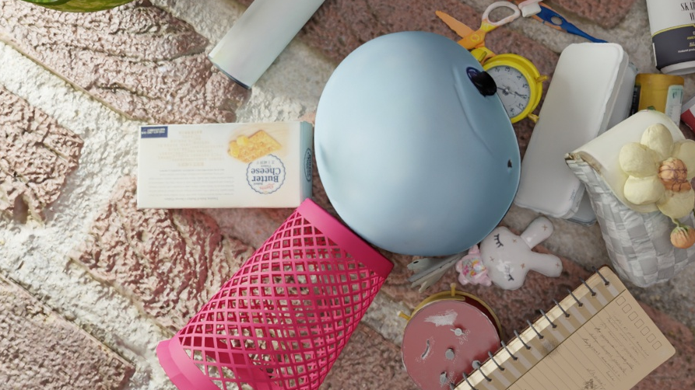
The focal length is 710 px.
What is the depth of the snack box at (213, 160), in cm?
87.7
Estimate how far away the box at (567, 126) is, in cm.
84.0
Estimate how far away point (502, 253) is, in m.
0.81
